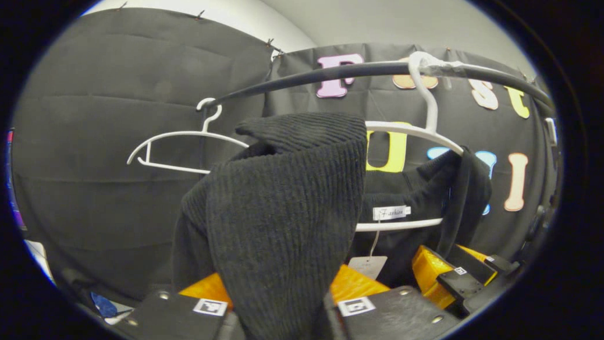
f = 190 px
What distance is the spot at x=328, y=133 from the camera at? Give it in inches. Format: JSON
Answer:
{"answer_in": 3.6}
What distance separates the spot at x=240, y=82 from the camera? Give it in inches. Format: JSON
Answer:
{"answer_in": 36.2}
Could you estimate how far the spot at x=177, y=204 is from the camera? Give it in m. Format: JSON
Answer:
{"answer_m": 0.688}
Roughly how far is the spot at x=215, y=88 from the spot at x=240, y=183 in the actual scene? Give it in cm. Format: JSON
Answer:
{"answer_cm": 96.6}
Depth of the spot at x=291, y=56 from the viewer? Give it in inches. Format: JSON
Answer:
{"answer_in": 40.4}
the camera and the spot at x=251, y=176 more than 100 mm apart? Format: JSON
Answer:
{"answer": false}
